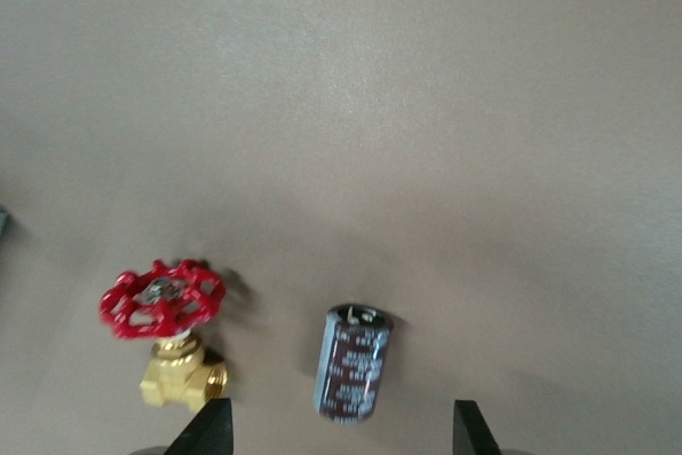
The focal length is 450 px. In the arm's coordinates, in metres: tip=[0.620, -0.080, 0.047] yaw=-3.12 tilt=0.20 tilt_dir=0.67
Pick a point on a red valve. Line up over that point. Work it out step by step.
Red valve: pixel (166, 301)
Where the gripper would land: (356, 392)
Gap right in the image ≈ -0.077 m
Gap up in the image ≈ 0.042 m
Image right, in the arm's axes = (cos(yaw), sin(yaw)) = (cos(-3.12), sin(-3.12)) = (-1.000, -0.022)
Image up, in the arm's axes = (-sin(yaw), cos(yaw)) = (0.022, -1.000)
Move = gap right * image right + gap up * image up = -0.077 * (-1.000, -0.022) + 0.042 * (0.022, -1.000) = (0.078, -0.040) m
Goal = tip + move = (0.620, -0.080) + (0.078, -0.040) = (0.698, -0.120) m
Length of the move = sqrt(0.078^2 + (-0.040)^2) = 0.088 m
Lined up before the move (within 0.02 m)? 0.088 >= 0.02, so no
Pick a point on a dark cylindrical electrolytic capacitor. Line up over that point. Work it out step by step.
Dark cylindrical electrolytic capacitor: pixel (357, 334)
Where the gripper would land: (356, 392)
Gap right in the image ≈ 0.002 m
Gap up in the image ≈ 0.027 m
Image right, in the arm's axes = (cos(yaw), sin(yaw)) = (cos(-3.12), sin(-3.12)) = (-1.000, -0.022)
Image up, in the arm's axes = (-sin(yaw), cos(yaw)) = (0.022, -1.000)
Move = gap right * image right + gap up * image up = 0.002 * (-1.000, -0.022) + 0.027 * (0.022, -1.000) = (-0.001, -0.027) m
Goal = tip + move = (0.620, -0.080) + (-0.001, -0.027) = (0.619, -0.107) m
Length of the move = sqrt((-0.001)^2 + (-0.027)^2) = 0.027 m
Lined up before the move (within 0.02 m)? 0.027 >= 0.02, so no
